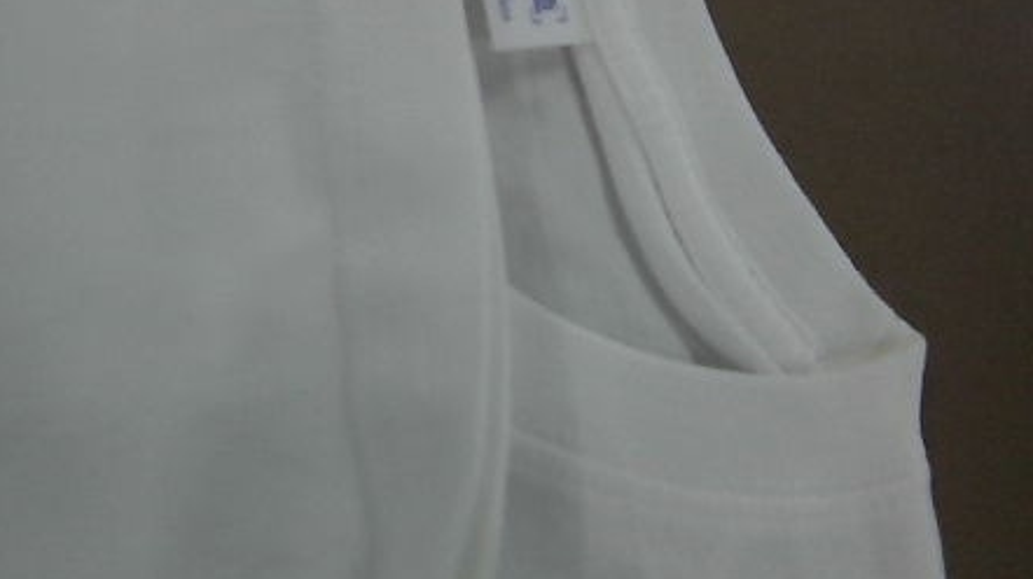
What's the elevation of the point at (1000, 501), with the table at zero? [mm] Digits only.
0
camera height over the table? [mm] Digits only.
162
